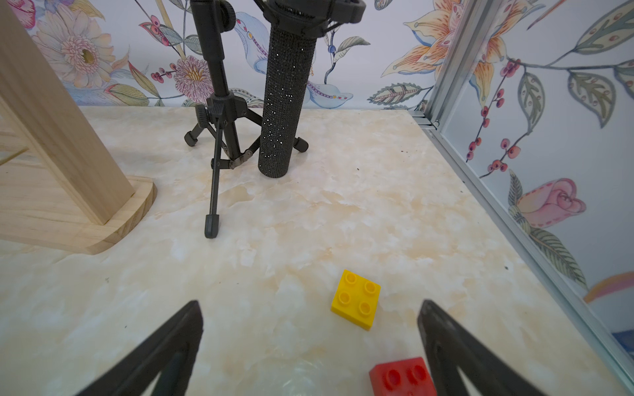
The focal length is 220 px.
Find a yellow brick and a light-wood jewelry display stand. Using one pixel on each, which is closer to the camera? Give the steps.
Yellow brick: at (355, 300), depth ≈ 17.5 cm
Light-wood jewelry display stand: at (56, 219), depth ≈ 21.1 cm
Depths: 17.5 < 21.1
Answer: yellow brick
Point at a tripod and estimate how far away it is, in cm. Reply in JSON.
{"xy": [214, 14], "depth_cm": 17.9}
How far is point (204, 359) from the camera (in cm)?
15.3
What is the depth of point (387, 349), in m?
0.161
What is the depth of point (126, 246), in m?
0.208
